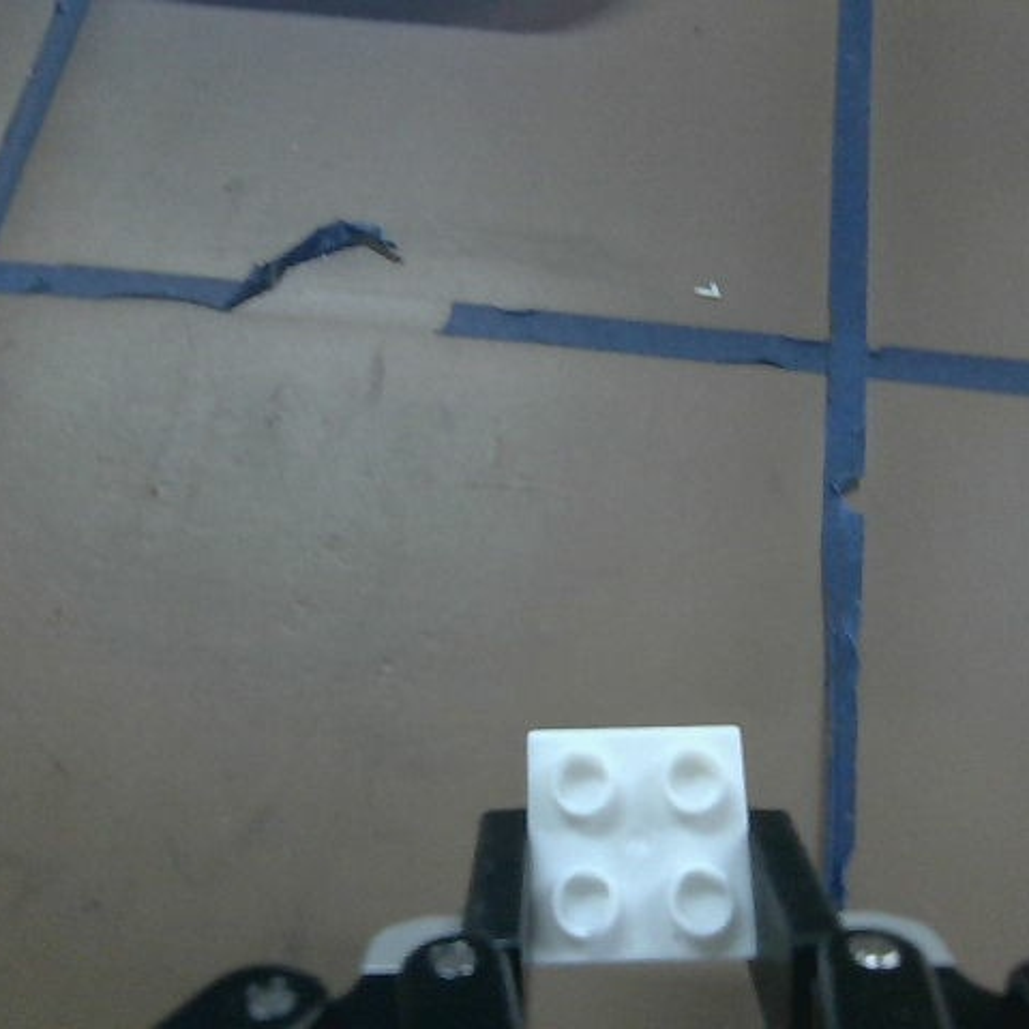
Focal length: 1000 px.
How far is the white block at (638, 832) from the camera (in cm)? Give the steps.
Real size ~ 3.2 cm
Endpoints: (637, 730), (641, 959)
Size in the image = sqrt((641 - 637)**2 + (959 - 730)**2) = 229 px
Distance = focal length * real size / size in the image = 1000 * 3.2 / 229 = 14.0 cm
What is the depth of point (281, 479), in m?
0.250
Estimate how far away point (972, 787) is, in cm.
21.7
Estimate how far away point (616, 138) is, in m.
0.285
